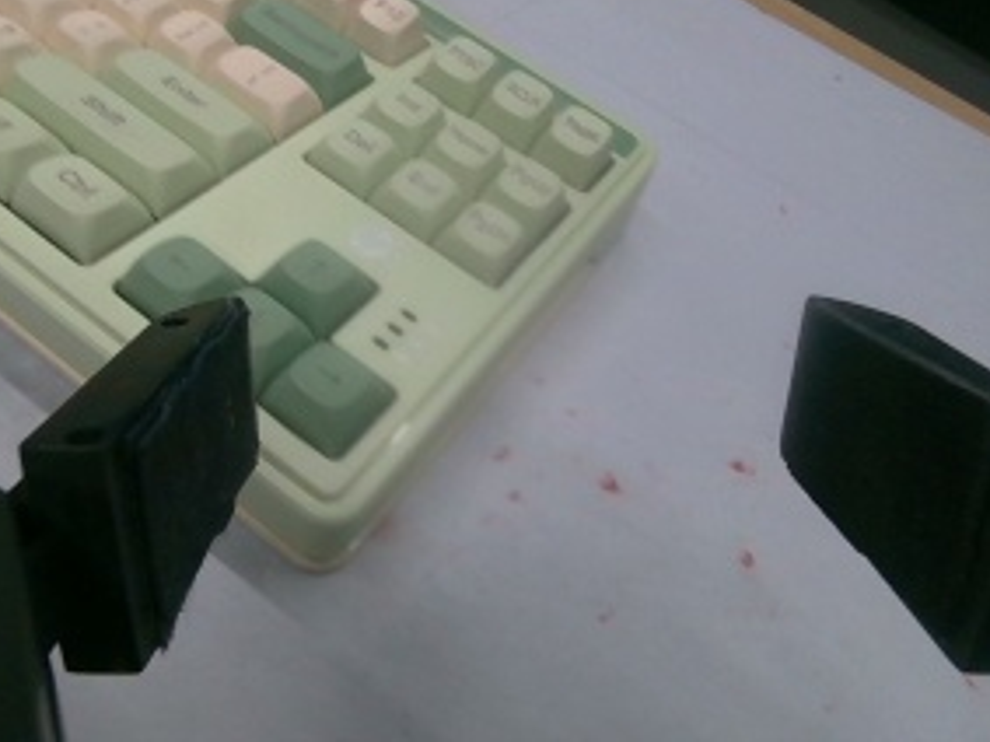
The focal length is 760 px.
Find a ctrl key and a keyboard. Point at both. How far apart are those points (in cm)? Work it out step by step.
Ctrl key: pixel (71, 204), depth ≈ 15.1 cm
Keyboard: pixel (155, 113), depth ≈ 17.5 cm
Offset across the image ≈ 2.6 cm
Depth offset = 17.5 - 15.1 = 2.4 cm
Distance = √(offset across the image² + depth offset²) = √(2.6² + 2.4²) = 3.5 cm
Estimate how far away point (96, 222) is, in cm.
15.1
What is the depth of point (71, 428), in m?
0.068
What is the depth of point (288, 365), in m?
0.144
